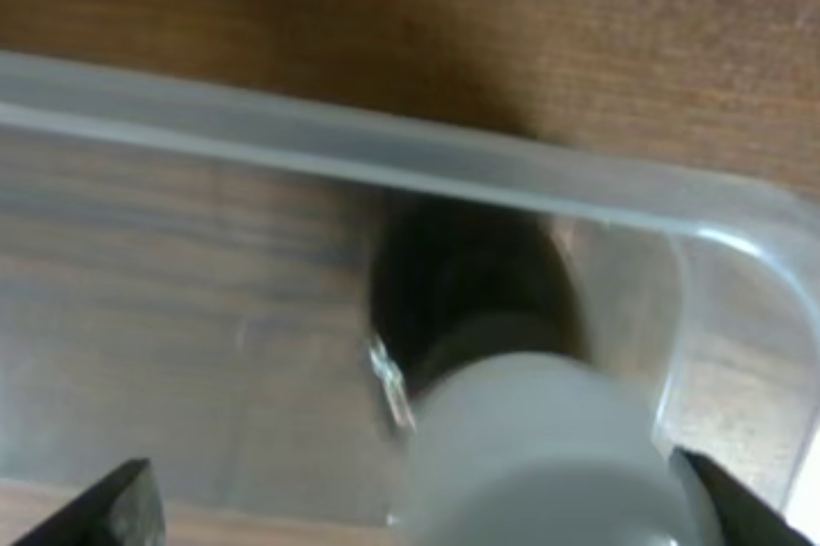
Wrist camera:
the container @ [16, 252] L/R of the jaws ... left
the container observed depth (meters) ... 0.182
